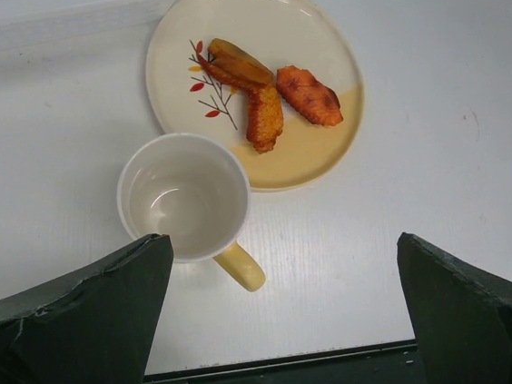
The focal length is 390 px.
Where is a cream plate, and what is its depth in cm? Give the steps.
Location: (296, 150)
Opposite edges: (164, 17), (351, 141)
Apparent span = sqrt((351 - 164)^2 + (141 - 17)^2) = 224 px
Real span ≈ 20.8 cm
Depth = focal length * real span / apparent span = 390 * 20.8 / 224 = 36.2 cm
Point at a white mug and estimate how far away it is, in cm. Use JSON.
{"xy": [182, 191], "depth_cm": 32.8}
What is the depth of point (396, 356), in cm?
37.8
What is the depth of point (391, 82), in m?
0.425
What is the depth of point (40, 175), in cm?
30.9
